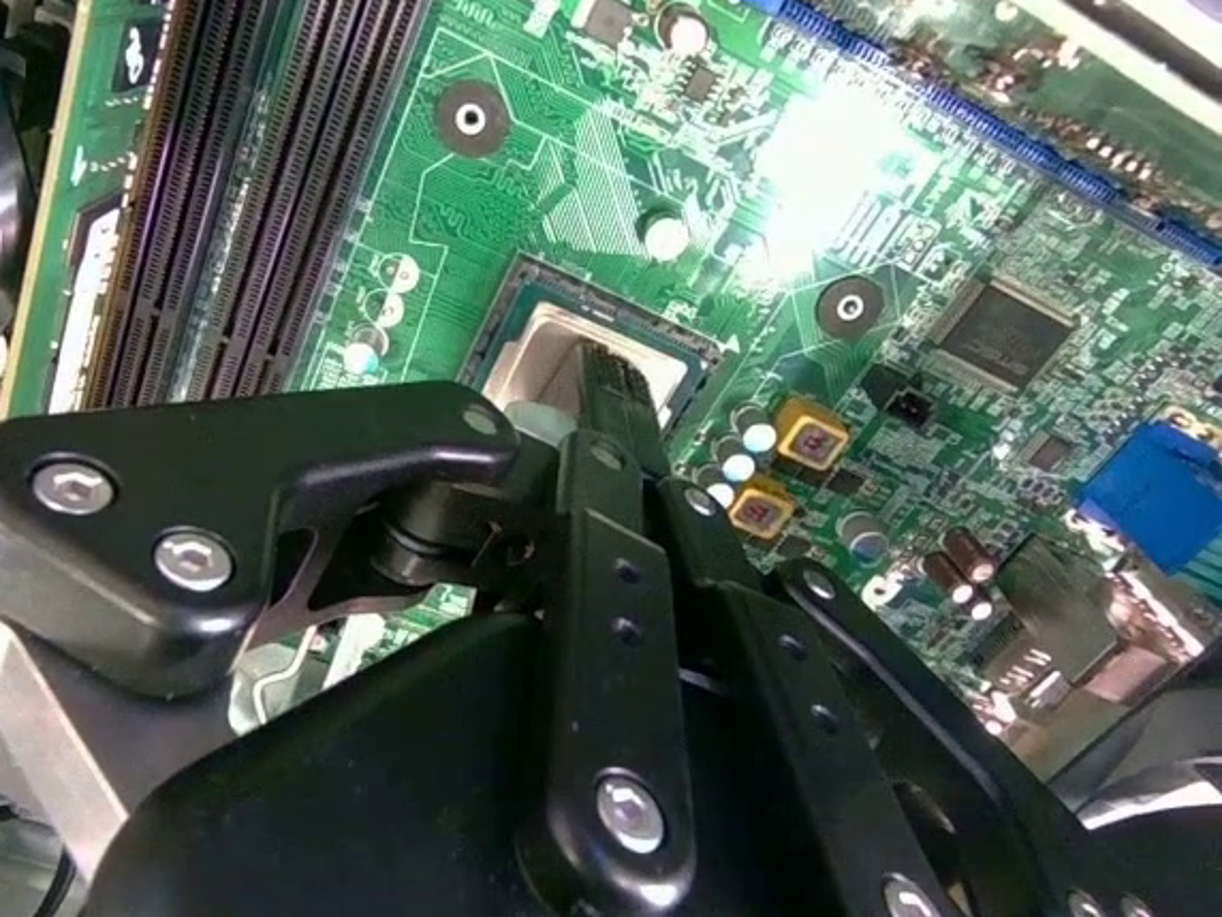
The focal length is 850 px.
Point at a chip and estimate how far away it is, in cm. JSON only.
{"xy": [1000, 332], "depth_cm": 15.3}
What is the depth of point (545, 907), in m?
0.060
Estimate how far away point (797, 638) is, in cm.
9.7
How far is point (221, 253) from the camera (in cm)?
14.5
